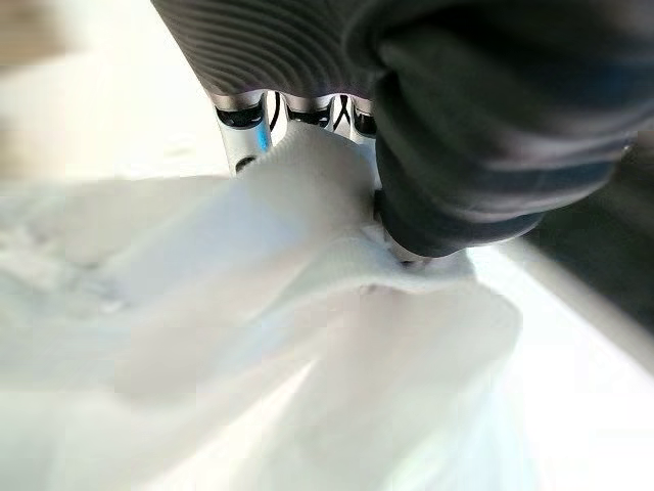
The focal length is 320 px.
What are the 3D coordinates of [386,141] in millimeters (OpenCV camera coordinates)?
(11, -26, 67)

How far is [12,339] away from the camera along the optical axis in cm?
19.3

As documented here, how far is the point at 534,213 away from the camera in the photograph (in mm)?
70

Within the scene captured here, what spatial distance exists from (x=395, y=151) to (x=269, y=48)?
36 mm

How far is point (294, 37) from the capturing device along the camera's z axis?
0.064 metres

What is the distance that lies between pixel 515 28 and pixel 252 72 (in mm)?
63

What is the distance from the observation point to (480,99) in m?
0.046

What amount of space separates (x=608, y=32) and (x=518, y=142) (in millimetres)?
15

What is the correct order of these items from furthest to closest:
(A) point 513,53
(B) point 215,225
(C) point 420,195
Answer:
1. (B) point 215,225
2. (C) point 420,195
3. (A) point 513,53

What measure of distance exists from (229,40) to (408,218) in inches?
2.27

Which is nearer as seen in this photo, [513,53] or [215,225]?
[513,53]

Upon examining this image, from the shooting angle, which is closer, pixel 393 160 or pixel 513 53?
pixel 513 53

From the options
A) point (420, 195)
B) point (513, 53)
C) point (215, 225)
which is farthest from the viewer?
point (215, 225)

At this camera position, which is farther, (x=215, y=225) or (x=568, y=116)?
(x=215, y=225)

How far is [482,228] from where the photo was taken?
0.074 meters

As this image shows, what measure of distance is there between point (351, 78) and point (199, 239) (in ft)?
0.328

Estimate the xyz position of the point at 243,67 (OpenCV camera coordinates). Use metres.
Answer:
(-0.023, -0.049, 0.079)

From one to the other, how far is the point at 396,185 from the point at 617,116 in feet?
0.129

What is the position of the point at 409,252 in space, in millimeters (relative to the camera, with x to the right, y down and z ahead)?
(21, -4, 91)

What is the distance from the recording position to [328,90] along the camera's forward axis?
0.077 metres

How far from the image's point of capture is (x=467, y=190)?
0.061m

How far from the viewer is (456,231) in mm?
75

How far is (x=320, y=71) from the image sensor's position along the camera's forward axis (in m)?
0.071
